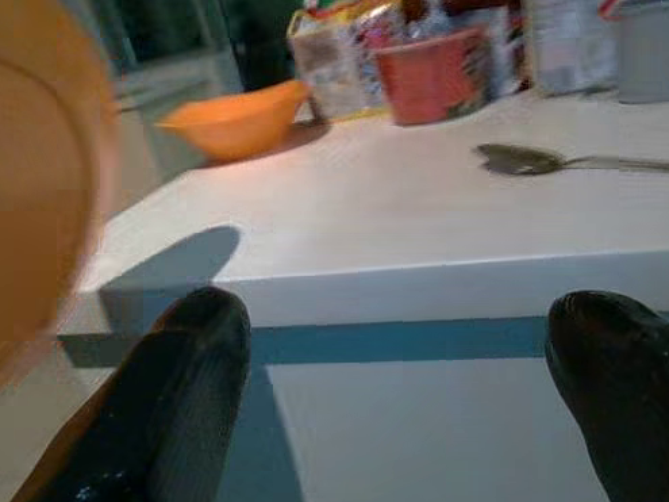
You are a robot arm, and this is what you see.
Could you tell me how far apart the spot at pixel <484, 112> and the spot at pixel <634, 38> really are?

roughly 6.2 in

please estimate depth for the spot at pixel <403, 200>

roughly 15.1 in

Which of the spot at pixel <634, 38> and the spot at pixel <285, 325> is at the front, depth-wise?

the spot at pixel <285, 325>

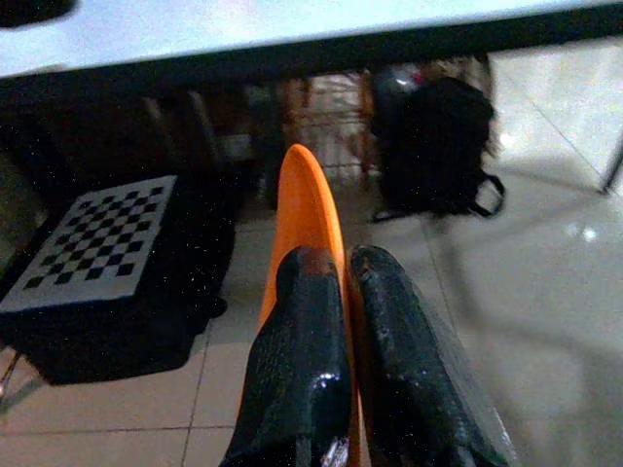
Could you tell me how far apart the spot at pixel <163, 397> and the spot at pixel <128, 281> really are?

roughly 10.6 in

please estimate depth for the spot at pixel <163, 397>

roughly 32.1 in

